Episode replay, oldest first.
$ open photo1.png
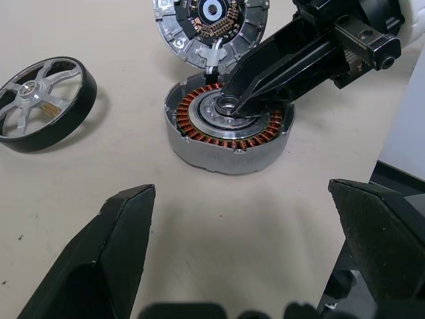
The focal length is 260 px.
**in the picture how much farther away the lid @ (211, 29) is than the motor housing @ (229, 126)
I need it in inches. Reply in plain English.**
The lid @ (211, 29) is farther by 1 inch.

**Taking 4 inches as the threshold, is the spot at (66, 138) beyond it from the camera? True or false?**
True.

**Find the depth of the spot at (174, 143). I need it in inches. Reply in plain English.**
That's 7 inches.

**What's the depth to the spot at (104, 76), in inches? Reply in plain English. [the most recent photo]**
About 9 inches from the camera.

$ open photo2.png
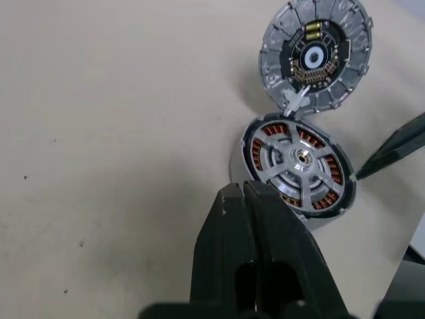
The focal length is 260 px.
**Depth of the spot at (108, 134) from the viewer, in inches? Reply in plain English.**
About 7 inches from the camera.

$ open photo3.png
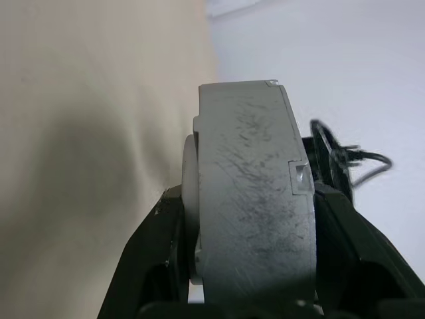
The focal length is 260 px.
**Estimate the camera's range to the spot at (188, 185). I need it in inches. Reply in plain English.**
Looks like 3 inches.

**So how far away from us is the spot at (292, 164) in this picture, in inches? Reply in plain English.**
Its depth is about 3 inches.

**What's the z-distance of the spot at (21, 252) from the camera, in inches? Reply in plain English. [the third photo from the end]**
Approximately 5 inches.

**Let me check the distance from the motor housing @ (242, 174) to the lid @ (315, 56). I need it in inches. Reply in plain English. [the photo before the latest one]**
roughly 4 inches

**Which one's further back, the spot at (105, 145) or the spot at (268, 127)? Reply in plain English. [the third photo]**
Looks like the spot at (105, 145).

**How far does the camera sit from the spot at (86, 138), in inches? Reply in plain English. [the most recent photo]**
Maybe 6 inches.

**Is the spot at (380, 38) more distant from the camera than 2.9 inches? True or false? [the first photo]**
True.

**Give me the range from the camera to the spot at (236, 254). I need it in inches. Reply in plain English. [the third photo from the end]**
Close to 6 inches.

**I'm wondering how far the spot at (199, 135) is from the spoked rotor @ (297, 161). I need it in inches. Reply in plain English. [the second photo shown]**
That's roughly 3 inches.

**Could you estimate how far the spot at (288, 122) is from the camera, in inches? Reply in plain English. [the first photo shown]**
The depth is 7 inches.

